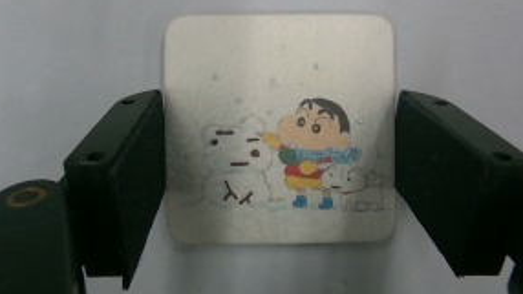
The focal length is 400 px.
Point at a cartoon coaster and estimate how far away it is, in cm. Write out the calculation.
Location: (280, 79)
Endpoints: (279, 15), (279, 241)
Apparent size = 241 - 15 = 226 px
Actual size: about 5.7 cm
Distance = focal length * actual size / apparent size = 400 * 5.7 / 226 = 10.1 cm
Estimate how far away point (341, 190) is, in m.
0.100
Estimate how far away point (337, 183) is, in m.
0.099
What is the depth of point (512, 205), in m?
0.066
